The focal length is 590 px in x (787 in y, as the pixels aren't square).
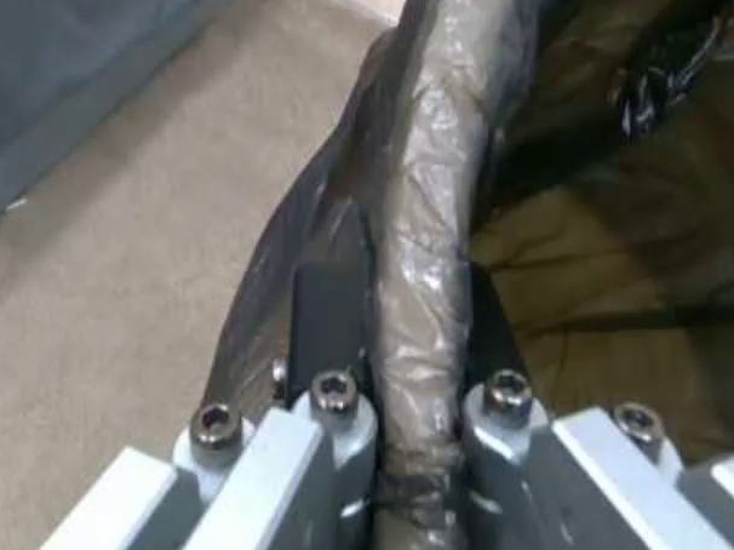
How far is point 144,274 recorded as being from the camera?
646mm

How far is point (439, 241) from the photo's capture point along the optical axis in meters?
0.110

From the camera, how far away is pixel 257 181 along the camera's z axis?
2.527 feet

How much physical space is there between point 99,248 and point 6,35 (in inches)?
7.79

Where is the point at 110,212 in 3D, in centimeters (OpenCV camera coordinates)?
(-30.7, -5.6, 68.2)

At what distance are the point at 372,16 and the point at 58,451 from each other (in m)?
0.787

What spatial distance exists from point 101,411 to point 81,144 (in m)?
0.304

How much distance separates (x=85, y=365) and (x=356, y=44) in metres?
0.633

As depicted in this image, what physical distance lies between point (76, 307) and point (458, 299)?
592mm

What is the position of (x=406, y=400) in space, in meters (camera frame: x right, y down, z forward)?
(0.007, 0.017, 0.105)

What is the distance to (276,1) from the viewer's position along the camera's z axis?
102.3 centimetres

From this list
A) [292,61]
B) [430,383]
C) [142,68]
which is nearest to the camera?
[430,383]

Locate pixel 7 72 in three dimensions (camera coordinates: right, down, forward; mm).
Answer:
(-345, -146, 534)

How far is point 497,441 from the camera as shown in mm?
100

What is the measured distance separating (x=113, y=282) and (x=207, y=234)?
12.0 centimetres

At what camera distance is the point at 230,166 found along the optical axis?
2.533 ft

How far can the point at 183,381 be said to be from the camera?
1.918 ft

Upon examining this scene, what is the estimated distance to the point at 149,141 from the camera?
0.761 meters

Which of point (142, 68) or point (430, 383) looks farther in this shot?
point (142, 68)

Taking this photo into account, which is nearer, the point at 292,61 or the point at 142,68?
the point at 142,68

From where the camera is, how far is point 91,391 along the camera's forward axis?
55.7 centimetres

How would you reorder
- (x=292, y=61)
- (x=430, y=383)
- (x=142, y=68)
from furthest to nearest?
1. (x=292, y=61)
2. (x=142, y=68)
3. (x=430, y=383)
